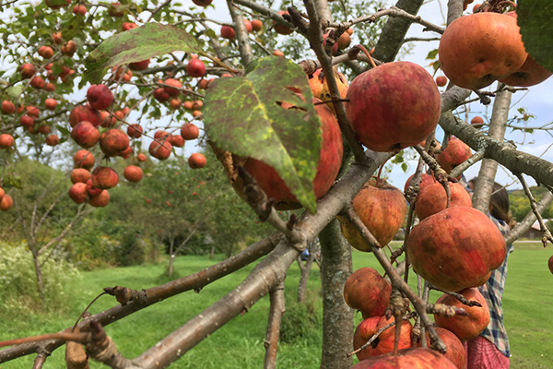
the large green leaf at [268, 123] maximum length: 7.9 cm.
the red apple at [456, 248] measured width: 7.4 cm.
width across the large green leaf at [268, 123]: 5.1 cm.
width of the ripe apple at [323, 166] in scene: 6.1 cm.
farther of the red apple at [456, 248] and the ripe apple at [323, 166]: The red apple.
